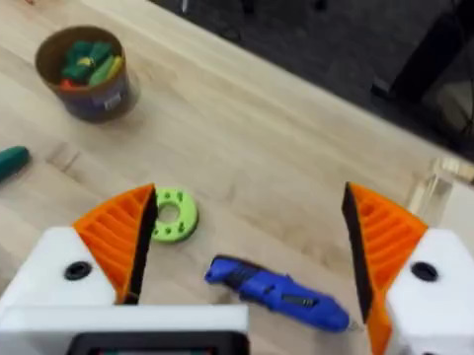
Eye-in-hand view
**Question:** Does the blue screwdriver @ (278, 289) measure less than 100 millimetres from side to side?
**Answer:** Yes

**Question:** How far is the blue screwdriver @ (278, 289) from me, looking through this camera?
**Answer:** 0.488 metres

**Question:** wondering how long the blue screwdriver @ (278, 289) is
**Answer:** 0.201 metres

